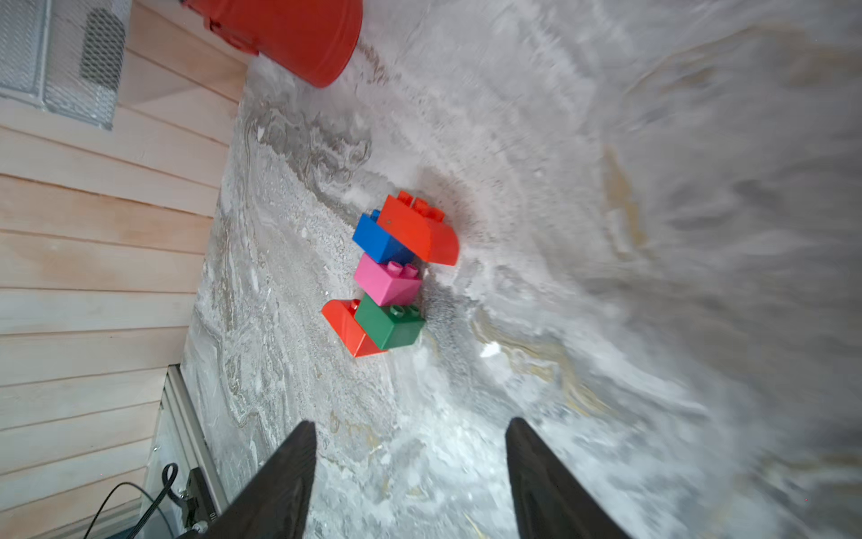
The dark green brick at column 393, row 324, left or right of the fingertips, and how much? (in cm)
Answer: From here, 1.4cm left.
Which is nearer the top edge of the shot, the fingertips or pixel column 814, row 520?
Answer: The fingertips are closer to the top edge than pixel column 814, row 520.
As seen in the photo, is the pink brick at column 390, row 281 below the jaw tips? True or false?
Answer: False.
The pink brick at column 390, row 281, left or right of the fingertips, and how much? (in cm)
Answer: From here, 1.5cm left.
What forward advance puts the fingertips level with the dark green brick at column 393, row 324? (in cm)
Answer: Roughly 8.1cm ahead of the tips.
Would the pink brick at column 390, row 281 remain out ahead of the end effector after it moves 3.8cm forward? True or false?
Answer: true
